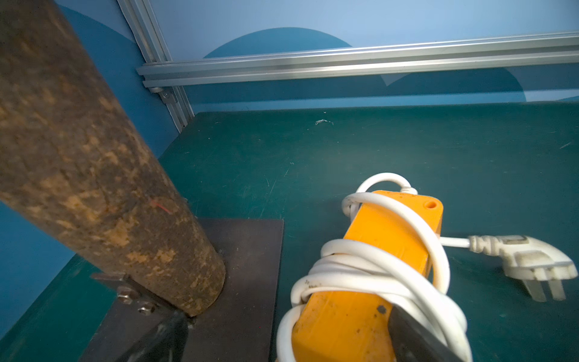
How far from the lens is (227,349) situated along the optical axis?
139 mm

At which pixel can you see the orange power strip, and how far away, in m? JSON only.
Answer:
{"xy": [385, 238], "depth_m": 0.110}

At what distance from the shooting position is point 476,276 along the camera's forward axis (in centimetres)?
15.8

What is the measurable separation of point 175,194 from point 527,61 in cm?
45.0

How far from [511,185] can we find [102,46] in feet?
1.854

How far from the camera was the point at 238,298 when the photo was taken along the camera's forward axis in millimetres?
161

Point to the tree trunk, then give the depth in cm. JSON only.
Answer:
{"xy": [93, 156], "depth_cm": 7.5}

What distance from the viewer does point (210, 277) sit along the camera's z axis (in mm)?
146

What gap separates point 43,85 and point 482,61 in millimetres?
429

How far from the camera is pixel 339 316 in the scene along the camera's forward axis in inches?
3.48

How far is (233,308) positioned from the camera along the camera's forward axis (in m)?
0.156

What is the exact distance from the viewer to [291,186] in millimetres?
243

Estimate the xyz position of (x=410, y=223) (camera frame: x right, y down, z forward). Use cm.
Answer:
(6.6, 1.4, 10.8)

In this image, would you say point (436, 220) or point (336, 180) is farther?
point (336, 180)

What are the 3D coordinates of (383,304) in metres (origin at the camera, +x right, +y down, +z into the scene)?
(0.042, 0.044, 0.088)

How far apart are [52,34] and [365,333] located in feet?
0.484

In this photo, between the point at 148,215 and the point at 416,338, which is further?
the point at 148,215

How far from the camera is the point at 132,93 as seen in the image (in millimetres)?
352
